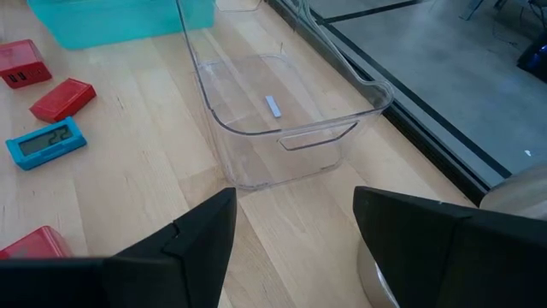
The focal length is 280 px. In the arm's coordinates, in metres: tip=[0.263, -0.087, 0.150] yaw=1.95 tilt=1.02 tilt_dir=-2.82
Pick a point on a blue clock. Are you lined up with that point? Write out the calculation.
Blue clock: at (44, 145)
Going straight down, the gripper lands at: (265, 291)
Offset right in the picture ≈ -0.238 m
Offset up in the picture ≈ 0.132 m
Picture right, in the arm's axes = (cos(yaw), sin(yaw)) = (cos(1.95), sin(1.95)) = (-0.370, 0.929)
Picture up, in the arm's axes = (-sin(yaw), cos(yaw)) = (-0.929, -0.370)
Move = offset right * picture right + offset up * picture up = -0.238 * (-0.370, 0.929) + 0.132 * (-0.929, -0.370) = (-0.035, -0.270) m
Target = tip + move = (0.263, -0.087) + (-0.035, -0.270) = (0.228, -0.357) m
Distance to move = sqrt((-0.035)^2 + (-0.270)^2) = 0.272 m
Lined up (within 0.02 m)? 0.272 >= 0.02, so no
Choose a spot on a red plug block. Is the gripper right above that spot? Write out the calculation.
Red plug block: at (23, 69)
Going straight down, the gripper lands at: (265, 291)
Offset right in the picture ≈ -0.307 m
Offset up in the picture ≈ 0.235 m
Picture right, in the arm's axes = (cos(yaw), sin(yaw)) = (cos(1.95), sin(1.95)) = (-0.370, 0.929)
Picture up, in the arm's axes = (-sin(yaw), cos(yaw)) = (-0.929, -0.370)
Move = offset right * picture right + offset up * picture up = -0.307 * (-0.370, 0.929) + 0.235 * (-0.929, -0.370) = (-0.105, -0.372) m
Target = tip + move = (0.263, -0.087) + (-0.105, -0.372) = (0.158, -0.459) m
Distance to move = sqrt((-0.105)^2 + (-0.372)^2) = 0.387 m
Lined up (within 0.02 m)? 0.387 >= 0.02, so no
